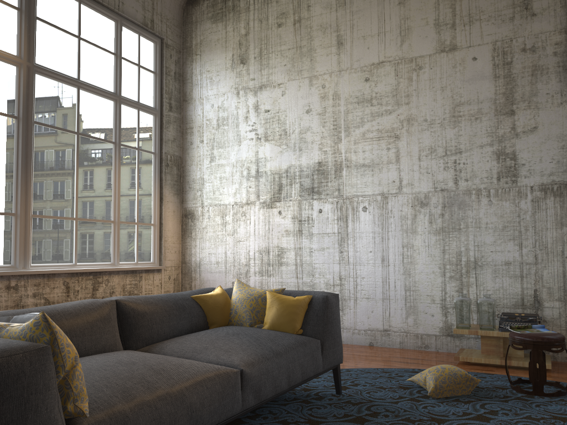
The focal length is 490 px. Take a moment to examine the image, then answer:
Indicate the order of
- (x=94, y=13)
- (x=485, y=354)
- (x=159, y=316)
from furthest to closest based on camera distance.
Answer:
(x=94, y=13) → (x=485, y=354) → (x=159, y=316)

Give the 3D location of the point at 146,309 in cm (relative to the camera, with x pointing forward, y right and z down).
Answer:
(332, -93, 55)

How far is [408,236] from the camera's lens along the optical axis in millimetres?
5880

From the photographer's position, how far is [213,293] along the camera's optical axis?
3896 mm

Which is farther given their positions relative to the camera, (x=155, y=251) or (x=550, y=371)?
(x=155, y=251)

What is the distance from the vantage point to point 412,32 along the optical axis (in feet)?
19.6

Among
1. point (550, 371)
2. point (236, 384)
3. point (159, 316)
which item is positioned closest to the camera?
point (236, 384)

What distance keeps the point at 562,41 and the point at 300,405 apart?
4.64m

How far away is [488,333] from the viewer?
192 inches

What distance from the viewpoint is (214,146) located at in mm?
7270

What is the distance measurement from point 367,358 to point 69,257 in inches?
143

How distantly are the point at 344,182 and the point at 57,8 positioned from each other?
400 centimetres

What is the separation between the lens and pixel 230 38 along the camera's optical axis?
7.22 meters

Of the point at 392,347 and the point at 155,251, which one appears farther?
the point at 155,251

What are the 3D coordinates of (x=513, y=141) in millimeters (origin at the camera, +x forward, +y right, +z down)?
(5402, 2526, -951)

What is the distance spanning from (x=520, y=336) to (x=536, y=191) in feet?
6.49

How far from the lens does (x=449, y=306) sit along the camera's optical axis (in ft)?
18.5

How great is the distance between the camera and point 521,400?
3.74 metres

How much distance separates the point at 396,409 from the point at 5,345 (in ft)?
9.01

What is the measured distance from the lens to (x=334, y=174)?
636cm

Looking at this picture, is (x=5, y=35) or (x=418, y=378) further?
(x=5, y=35)

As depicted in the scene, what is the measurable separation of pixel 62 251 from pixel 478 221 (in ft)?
15.7

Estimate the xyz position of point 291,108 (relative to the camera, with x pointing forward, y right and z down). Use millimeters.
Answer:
(6699, 110, -1641)
